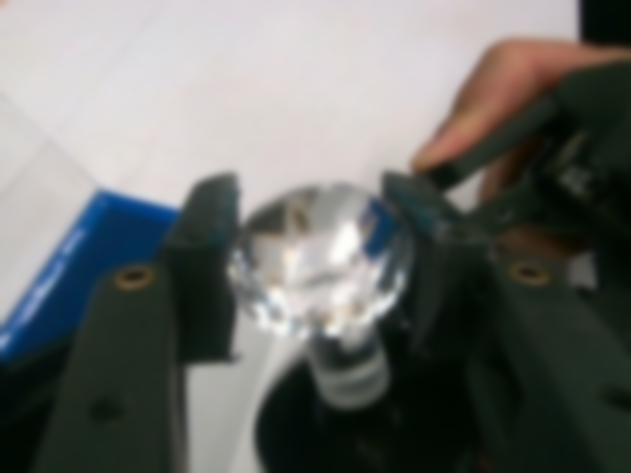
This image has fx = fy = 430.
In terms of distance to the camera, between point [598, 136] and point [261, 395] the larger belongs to point [261, 395].
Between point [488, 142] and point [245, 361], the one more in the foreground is point [488, 142].
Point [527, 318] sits three inches from the camera.
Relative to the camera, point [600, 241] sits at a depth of five inches.
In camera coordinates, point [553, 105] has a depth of five inches.
